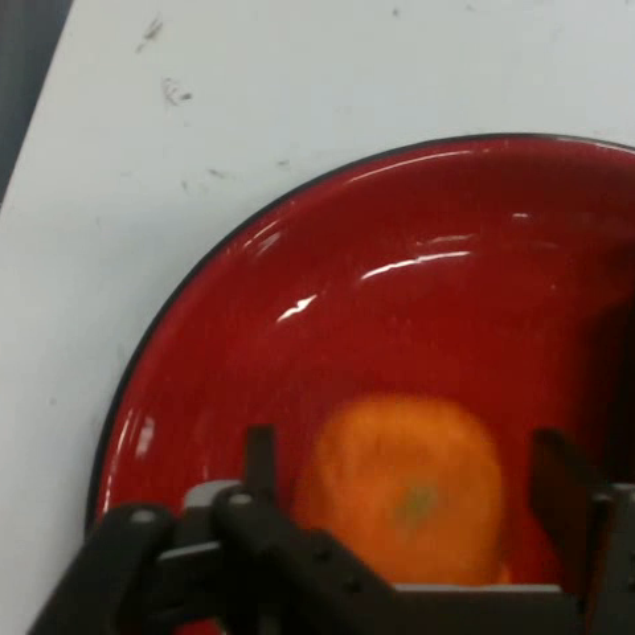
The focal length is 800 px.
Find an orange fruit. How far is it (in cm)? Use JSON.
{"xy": [402, 479], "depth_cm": 23.5}
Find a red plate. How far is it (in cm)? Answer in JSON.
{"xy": [463, 270], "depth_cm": 27.5}
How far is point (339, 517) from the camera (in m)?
0.23
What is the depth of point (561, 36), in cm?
31.9
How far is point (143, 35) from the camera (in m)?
0.34
